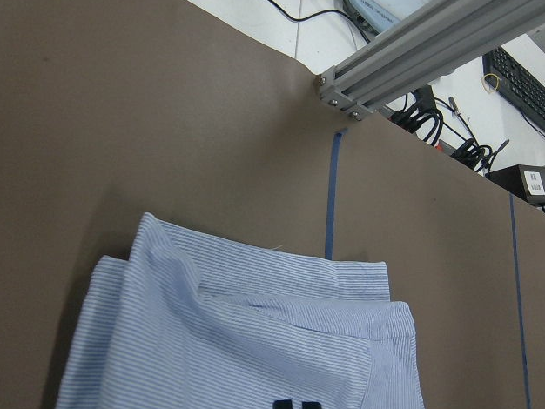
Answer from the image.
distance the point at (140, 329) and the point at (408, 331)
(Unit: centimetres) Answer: 29.6 cm.
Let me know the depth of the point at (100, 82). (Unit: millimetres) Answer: 307 mm.
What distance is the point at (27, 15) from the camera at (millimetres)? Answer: 286 mm.
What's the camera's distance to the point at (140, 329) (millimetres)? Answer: 270 mm.
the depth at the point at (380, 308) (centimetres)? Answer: 42.3 cm.
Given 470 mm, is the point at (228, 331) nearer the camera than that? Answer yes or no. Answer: Yes.
